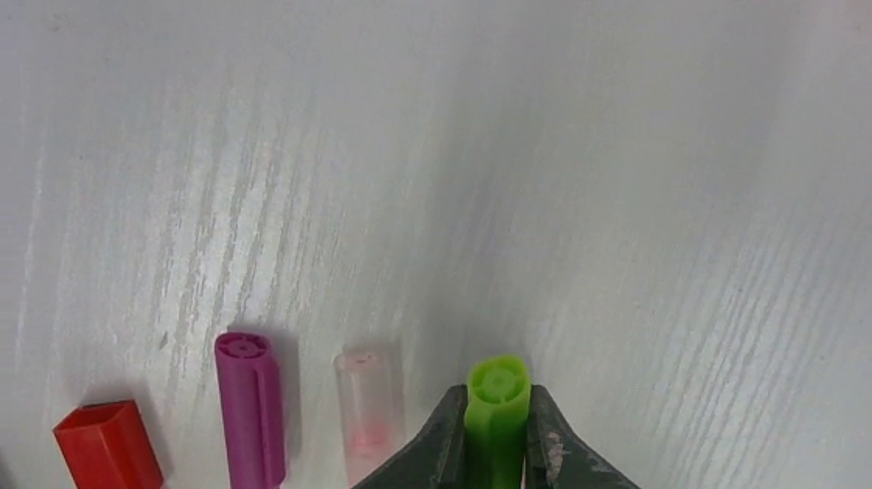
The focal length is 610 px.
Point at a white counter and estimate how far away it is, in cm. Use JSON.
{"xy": [653, 182], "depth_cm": 13.9}
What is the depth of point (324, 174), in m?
0.128
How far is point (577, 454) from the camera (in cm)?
10.0
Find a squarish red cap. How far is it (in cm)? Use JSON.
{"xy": [109, 452], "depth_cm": 13.0}
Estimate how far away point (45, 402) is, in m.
0.134
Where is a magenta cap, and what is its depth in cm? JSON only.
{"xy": [252, 416], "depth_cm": 13.3}
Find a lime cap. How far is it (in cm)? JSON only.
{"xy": [498, 449], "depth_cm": 12.4}
